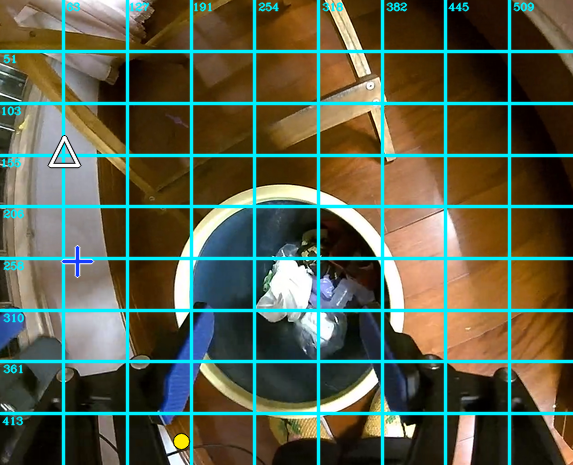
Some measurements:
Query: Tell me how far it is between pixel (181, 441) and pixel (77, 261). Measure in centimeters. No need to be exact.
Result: Around 57 cm.
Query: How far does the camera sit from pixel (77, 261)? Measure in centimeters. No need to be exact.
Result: Around 54 cm.
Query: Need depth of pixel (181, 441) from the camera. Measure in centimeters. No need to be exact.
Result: Around 60 cm.
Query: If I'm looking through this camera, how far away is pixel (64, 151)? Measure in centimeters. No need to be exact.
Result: Around 58 cm.
